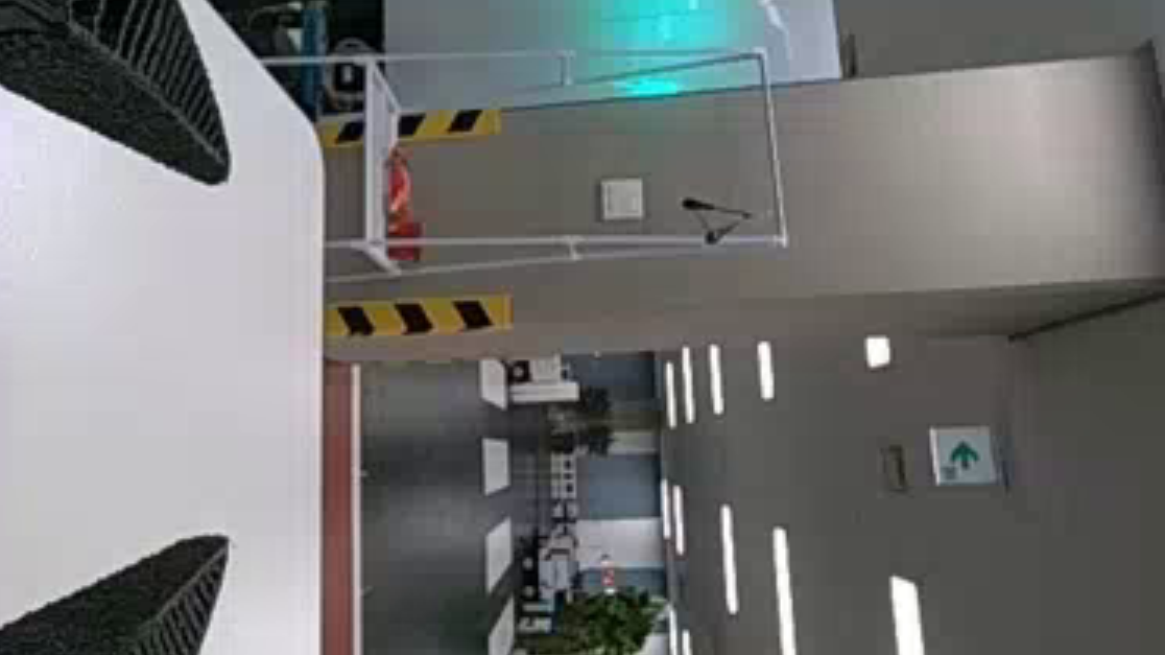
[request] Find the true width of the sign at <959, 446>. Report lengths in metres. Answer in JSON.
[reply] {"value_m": 0.23}
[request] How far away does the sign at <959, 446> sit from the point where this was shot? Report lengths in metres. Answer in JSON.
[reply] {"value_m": 2.73}
